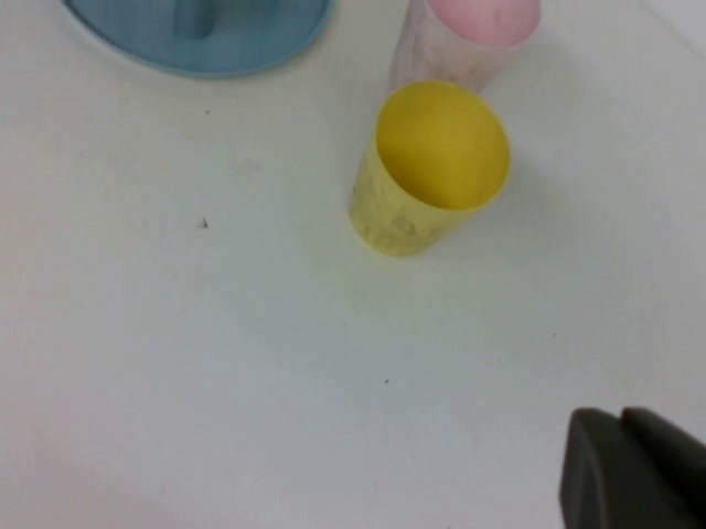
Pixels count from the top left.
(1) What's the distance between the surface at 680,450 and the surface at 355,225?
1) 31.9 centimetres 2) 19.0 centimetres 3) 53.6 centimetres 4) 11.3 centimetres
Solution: 1
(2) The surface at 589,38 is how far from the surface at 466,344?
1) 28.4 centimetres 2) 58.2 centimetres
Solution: 1
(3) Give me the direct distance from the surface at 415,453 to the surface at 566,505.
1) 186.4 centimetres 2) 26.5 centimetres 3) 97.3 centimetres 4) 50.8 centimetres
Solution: 2
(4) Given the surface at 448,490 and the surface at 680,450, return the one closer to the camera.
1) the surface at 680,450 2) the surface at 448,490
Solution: 1
